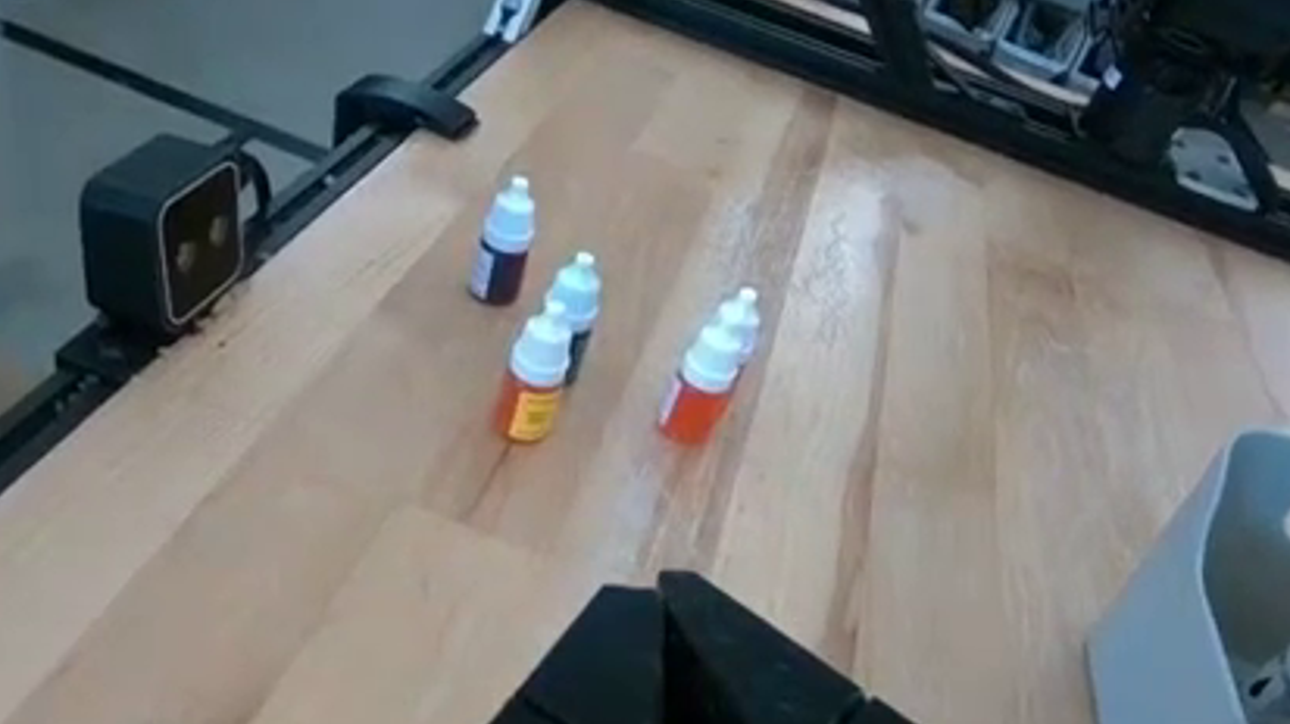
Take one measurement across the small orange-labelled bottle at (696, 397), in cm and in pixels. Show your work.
Real size ~ 4.2 cm
Opposite edges: (675, 441), (730, 332)
Size in pixels = sqrt((730 - 675)**2 + (441 - 332)**2) = 122 px
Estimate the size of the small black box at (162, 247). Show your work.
Real size ~ 6.2 cm
Opposite edges: (157, 338), (169, 135)
Size in pixels = sqrt((169 - 157)**2 + (338 - 135)**2) = 203 px
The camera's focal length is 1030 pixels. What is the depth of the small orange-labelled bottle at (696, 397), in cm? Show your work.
Depth = focal length * real size / size in pixels = 1030 * 4.2 / 122 = 35.5 cm
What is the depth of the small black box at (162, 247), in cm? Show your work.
Depth = focal length * real size / size in pixels = 1030 * 6.2 / 203 = 31.5 cm
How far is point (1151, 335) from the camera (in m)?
0.495
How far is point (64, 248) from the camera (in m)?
1.633
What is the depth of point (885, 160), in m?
0.572
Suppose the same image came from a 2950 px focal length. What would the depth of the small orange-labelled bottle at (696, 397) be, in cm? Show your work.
Depth = focal length * real size / size in pixels = 2950 * 4.2 / 122 = 101.6 cm
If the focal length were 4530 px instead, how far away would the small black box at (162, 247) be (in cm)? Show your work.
Depth = focal length * real size / size in pixels = 4530 * 6.2 / 203 = 138.4 cm
